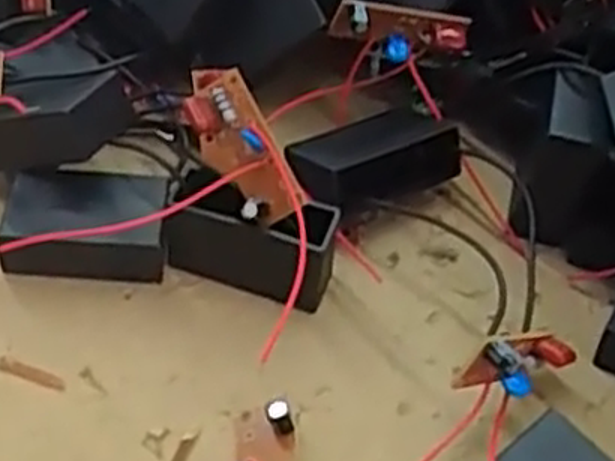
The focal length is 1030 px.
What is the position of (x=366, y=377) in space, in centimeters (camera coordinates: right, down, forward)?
(1.6, 4.1, 29.3)

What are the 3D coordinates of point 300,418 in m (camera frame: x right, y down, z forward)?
(-0.002, 0.050, 0.281)

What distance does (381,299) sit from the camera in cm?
31.2

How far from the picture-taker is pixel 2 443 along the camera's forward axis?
0.268 metres

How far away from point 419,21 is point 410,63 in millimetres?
18

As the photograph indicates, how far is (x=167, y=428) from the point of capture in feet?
0.906

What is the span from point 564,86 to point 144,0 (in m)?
0.141

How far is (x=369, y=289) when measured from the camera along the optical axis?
1.030 ft

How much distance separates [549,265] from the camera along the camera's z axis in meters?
0.326

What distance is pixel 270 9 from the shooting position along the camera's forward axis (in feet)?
1.088

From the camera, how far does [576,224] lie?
0.322 m

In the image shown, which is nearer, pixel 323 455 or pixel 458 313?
pixel 323 455

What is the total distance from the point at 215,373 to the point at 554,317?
0.104m

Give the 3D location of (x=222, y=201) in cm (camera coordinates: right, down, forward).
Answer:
(-2.4, -0.8, 29.2)

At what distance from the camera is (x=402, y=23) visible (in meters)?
0.334

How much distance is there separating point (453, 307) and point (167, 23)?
0.437 ft

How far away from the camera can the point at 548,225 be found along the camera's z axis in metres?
0.327

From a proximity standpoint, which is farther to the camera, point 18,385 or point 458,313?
point 458,313

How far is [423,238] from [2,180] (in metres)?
0.135

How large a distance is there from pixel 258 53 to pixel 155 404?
123mm
